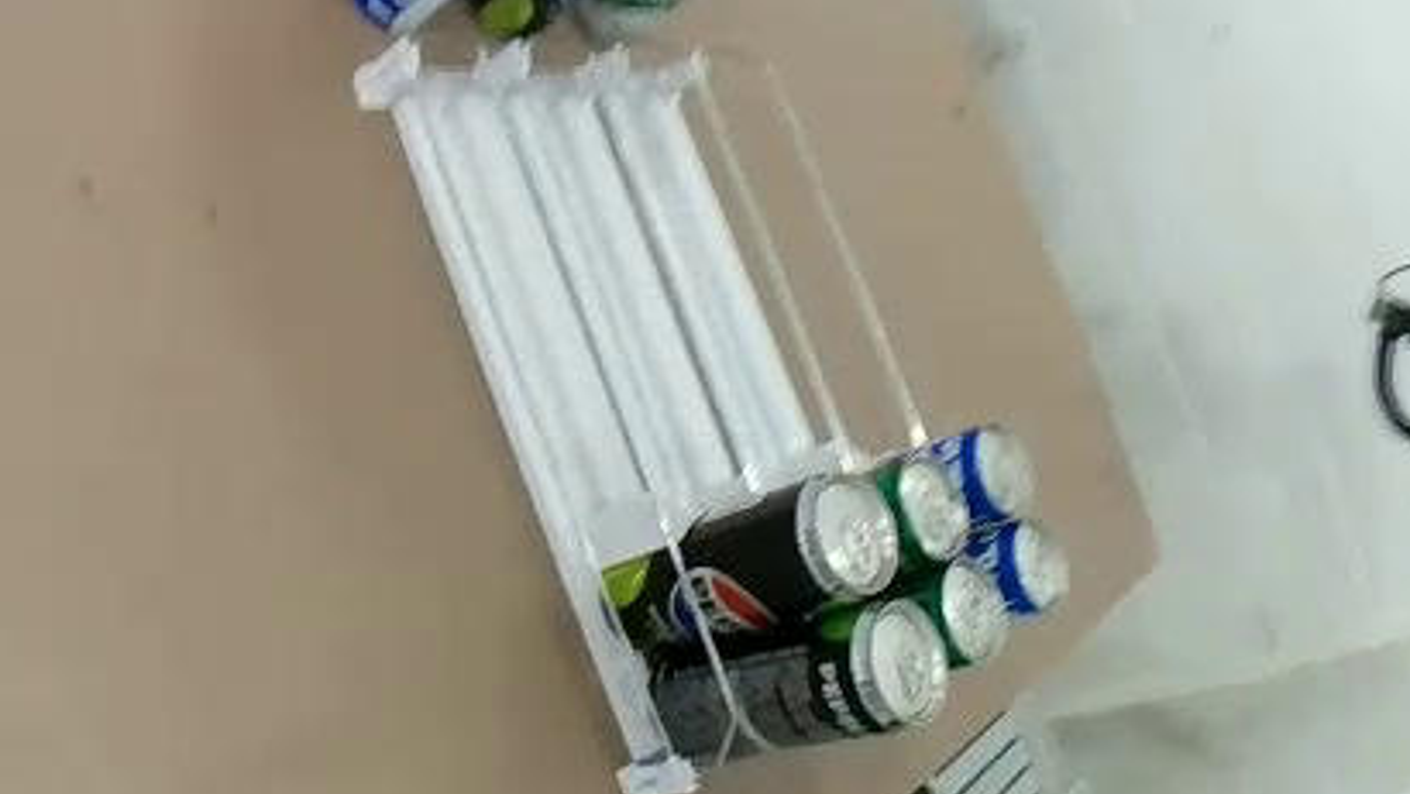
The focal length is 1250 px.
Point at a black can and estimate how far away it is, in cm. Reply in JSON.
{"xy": [803, 551], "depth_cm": 49.8}
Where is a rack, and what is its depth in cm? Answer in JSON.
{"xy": [655, 403], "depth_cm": 65.3}
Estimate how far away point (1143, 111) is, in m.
1.90
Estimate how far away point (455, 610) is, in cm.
53.1
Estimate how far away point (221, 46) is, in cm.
51.1
